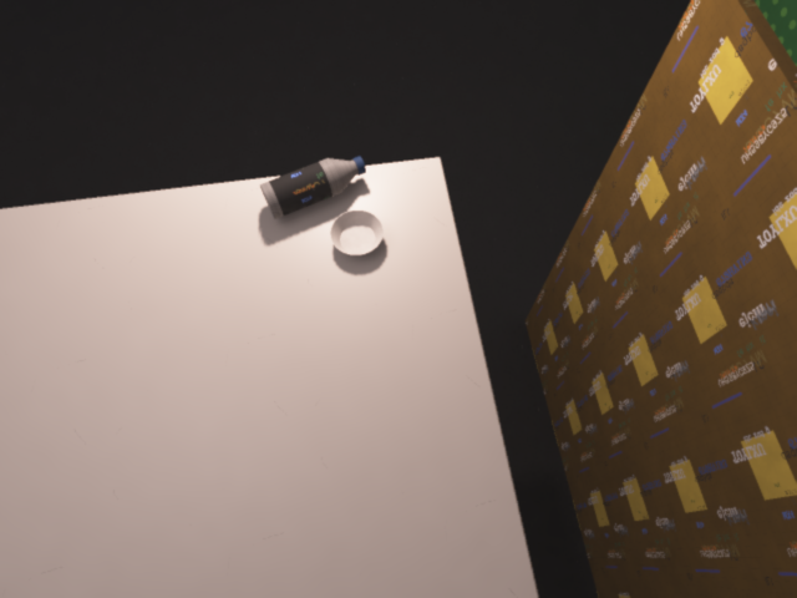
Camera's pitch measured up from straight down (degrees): 26
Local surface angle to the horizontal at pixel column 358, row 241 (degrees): 0
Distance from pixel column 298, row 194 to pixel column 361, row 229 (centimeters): 11.7
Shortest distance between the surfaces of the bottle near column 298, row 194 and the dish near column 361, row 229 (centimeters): 4.1
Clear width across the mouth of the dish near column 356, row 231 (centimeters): 8.4
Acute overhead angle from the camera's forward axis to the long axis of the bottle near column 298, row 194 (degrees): 64
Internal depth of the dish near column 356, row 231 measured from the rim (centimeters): 2.1
